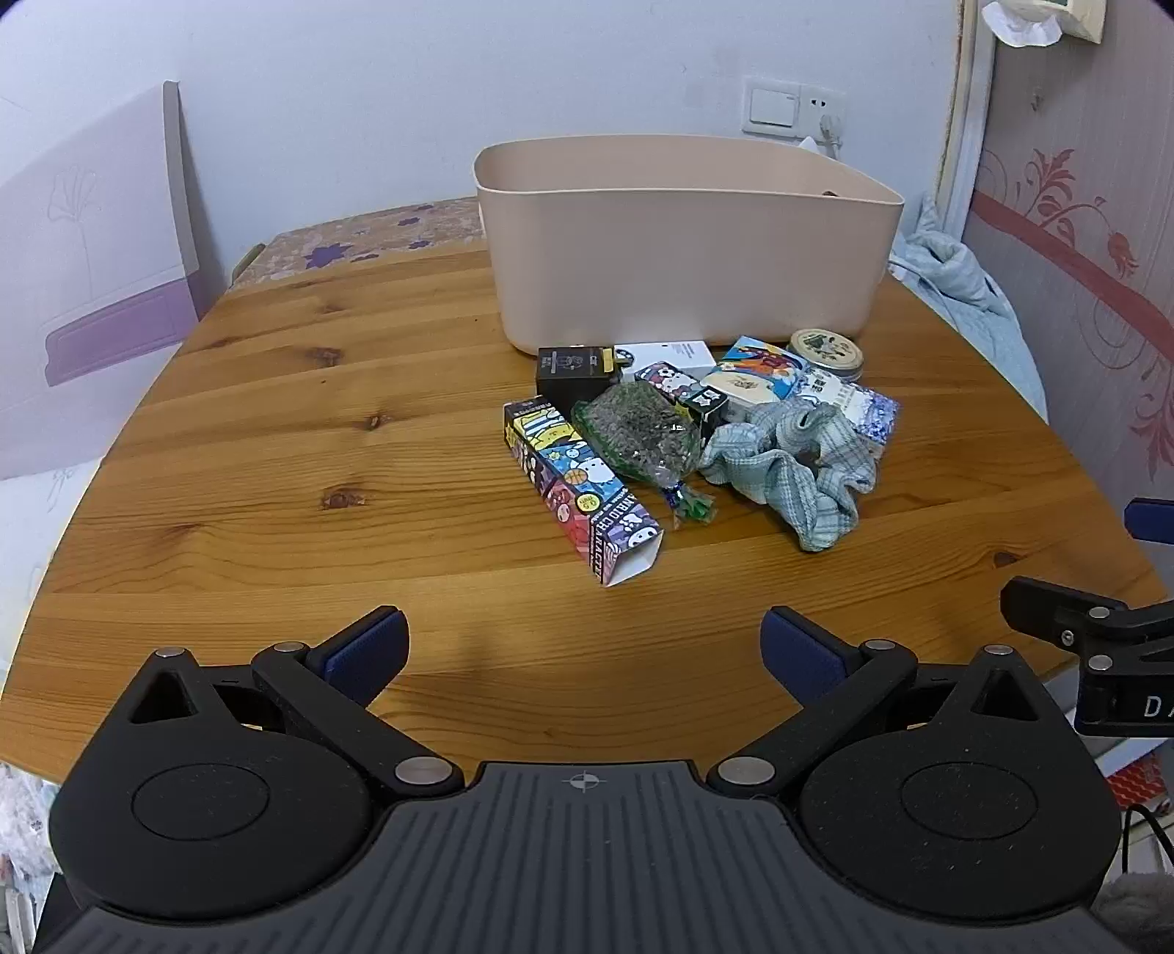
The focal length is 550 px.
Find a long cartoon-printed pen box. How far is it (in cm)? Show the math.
Pixel: (601, 518)
Opposite edges: (548, 508), (607, 464)
Apparent size = √((607 - 548)² + (508 - 464)²) = 74 px
Physical size ≈ 3.4 cm
Distance from the camera = focal length · physical size / apparent size = 550 · 3.4 / 74 = 25.3 cm
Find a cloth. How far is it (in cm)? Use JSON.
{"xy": [837, 459], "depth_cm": 23.6}
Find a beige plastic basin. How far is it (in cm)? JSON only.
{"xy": [719, 240], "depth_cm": 29.1}
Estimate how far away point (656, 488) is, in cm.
27.4
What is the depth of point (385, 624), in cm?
12.8
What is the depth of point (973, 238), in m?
0.692
